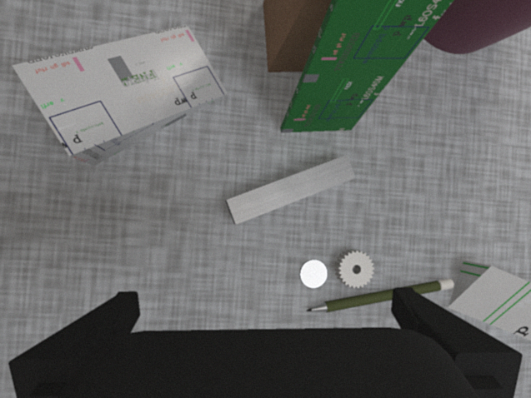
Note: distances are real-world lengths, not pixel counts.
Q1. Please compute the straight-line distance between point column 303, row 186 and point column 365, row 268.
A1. ~8.0 cm

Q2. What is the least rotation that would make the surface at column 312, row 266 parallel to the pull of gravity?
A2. ~90°

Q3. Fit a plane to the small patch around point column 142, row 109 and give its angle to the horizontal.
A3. ~26°

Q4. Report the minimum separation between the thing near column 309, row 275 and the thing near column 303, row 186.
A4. ~4.8 cm

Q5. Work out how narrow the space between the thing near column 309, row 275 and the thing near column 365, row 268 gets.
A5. ~0.6 cm

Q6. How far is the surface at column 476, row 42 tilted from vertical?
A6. ~4°

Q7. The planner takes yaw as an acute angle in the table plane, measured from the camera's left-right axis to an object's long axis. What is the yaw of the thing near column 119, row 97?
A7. ~31°

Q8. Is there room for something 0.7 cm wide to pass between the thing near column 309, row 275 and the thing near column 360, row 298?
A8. Yes

